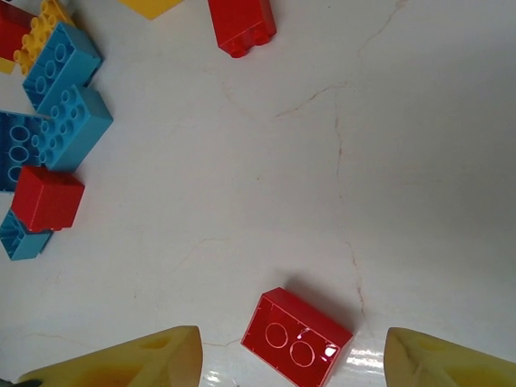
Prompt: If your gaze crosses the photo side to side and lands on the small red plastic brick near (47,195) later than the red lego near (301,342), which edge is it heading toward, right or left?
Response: left

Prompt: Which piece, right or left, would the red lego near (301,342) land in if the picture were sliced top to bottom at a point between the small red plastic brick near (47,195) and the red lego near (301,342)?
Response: right

